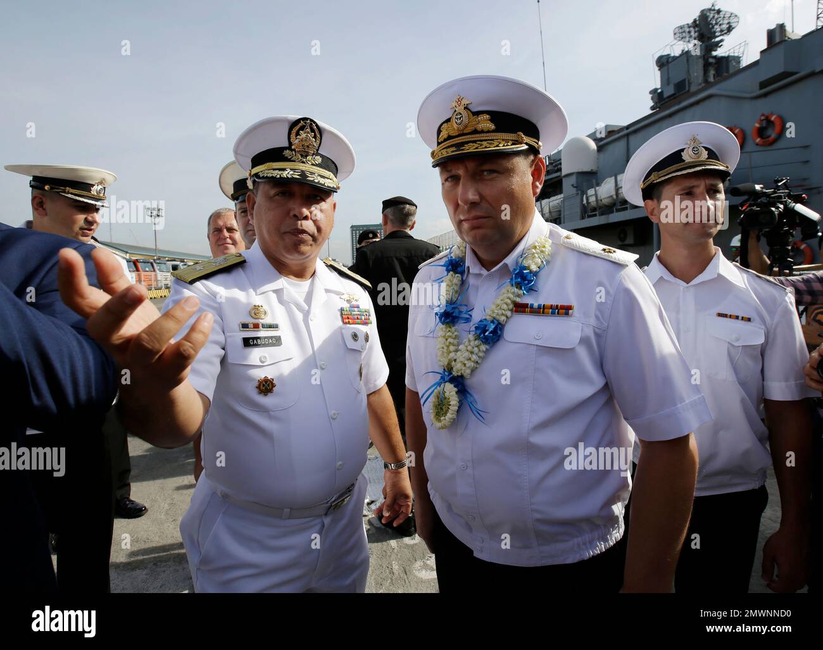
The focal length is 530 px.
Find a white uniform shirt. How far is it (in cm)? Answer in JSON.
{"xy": [551, 406], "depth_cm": 96.0}
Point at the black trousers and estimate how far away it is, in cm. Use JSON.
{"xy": [520, 576], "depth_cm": 100.7}
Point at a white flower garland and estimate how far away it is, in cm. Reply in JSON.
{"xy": [473, 343], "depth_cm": 106.1}
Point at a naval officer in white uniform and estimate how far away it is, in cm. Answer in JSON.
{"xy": [537, 372], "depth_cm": 98.5}
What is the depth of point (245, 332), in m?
1.146
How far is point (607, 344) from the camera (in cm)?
96.4
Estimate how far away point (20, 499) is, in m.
0.688
